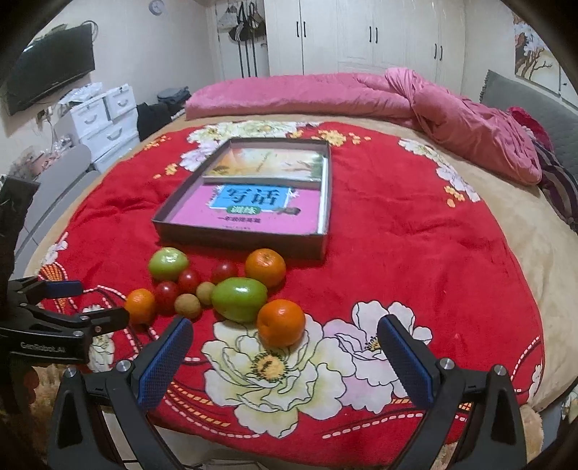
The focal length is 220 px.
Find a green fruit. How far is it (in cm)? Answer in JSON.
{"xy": [239, 297], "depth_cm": 19.3}
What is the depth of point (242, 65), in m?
2.367
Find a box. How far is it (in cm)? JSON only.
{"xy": [275, 201], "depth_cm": 31.9}
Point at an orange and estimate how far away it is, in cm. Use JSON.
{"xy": [280, 319], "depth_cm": 17.4}
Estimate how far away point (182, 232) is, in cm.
25.4
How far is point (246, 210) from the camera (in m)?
0.305
